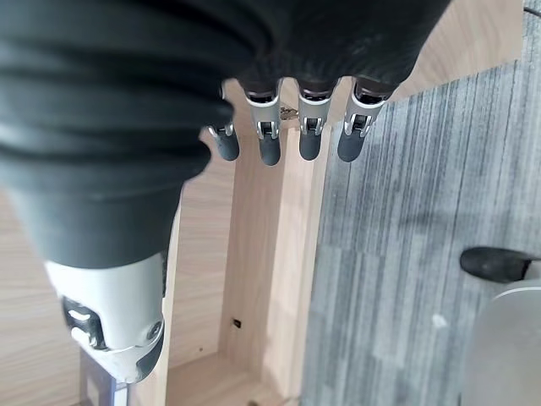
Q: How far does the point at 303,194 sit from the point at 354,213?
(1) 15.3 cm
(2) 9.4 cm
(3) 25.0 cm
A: 1
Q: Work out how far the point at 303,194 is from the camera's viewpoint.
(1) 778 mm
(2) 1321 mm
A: 1
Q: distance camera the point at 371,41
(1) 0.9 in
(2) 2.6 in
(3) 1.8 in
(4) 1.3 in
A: 2
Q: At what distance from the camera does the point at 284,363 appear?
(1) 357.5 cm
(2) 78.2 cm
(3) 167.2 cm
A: 2
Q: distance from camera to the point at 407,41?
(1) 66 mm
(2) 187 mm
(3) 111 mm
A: 1
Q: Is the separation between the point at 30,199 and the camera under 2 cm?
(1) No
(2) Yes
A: 1
